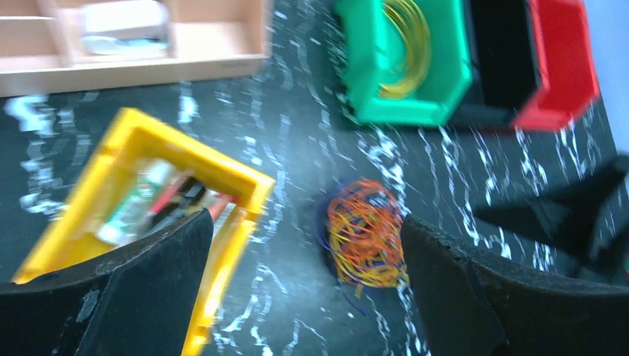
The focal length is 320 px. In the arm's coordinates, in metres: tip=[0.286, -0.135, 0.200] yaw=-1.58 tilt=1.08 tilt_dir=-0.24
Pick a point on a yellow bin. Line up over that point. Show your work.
Yellow bin: at (140, 137)
Where the gripper would land: (252, 223)
Error right in the picture: about -0.084 m
Error up in the picture: about 0.065 m
Picture right, in the arm's axes = (cos(yaw), sin(yaw)) = (cos(-1.58), sin(-1.58)) = (-0.009, -1.000)
Picture up, in the arm's axes = (-sin(yaw), cos(yaw)) = (1.000, -0.009)
Move = error right * picture right + error up * picture up = -0.084 * (-0.009, -1.000) + 0.065 * (1.000, -0.009) = (0.066, 0.083) m
Target = tip + move = (0.286, -0.135) + (0.066, 0.083) = (0.352, -0.052) m
Distance to move = sqrt(0.066^2 + 0.083^2) = 0.106 m
Lined up already (within 0.02 m)? 0.106 >= 0.02, so no
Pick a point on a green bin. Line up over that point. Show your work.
Green bin: at (424, 109)
Where the gripper would land: (252, 223)
Error right in the picture: about 0.203 m
Error up in the picture: about 0.133 m
Picture right, in the arm's axes = (cos(yaw), sin(yaw)) = (cos(-1.58), sin(-1.58)) = (-0.009, -1.000)
Picture up, in the arm's axes = (-sin(yaw), cos(yaw)) = (1.000, -0.009)
Move = error right * picture right + error up * picture up = 0.203 * (-0.009, -1.000) + 0.133 * (1.000, -0.009) = (0.131, -0.204) m
Target = tip + move = (0.286, -0.135) + (0.131, -0.204) = (0.417, -0.339) m
Distance to move = sqrt(0.131^2 + (-0.204)^2) = 0.242 m
Lined up already (within 0.02 m)? 0.242 >= 0.02, so no
